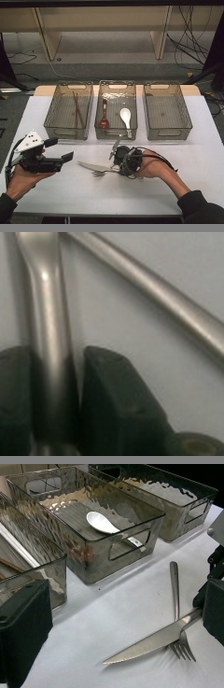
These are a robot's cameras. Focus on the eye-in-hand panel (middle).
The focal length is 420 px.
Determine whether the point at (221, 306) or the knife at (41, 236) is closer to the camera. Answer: the knife at (41, 236)
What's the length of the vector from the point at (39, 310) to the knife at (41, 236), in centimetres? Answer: 1.6 centimetres
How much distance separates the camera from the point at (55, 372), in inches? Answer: 3.5 inches
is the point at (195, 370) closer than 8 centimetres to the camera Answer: nope
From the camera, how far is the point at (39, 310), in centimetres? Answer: 9.0 centimetres
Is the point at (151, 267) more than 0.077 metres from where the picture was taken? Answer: yep
